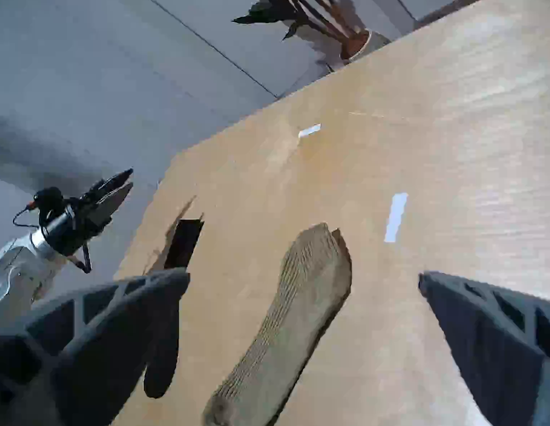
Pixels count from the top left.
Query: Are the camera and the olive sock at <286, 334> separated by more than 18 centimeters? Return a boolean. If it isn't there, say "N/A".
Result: True
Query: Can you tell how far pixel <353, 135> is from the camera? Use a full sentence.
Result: The depth of pixel <353, 135> is 37.8 centimeters.
